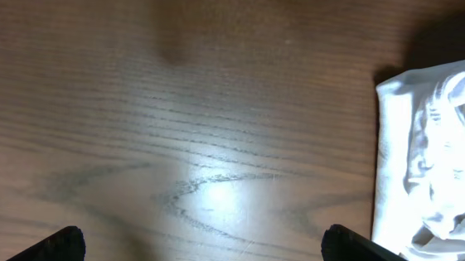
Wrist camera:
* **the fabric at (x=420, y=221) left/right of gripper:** right
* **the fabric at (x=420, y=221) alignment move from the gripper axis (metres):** right 0.182 and down 0.084
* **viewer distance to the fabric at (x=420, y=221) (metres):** 0.223
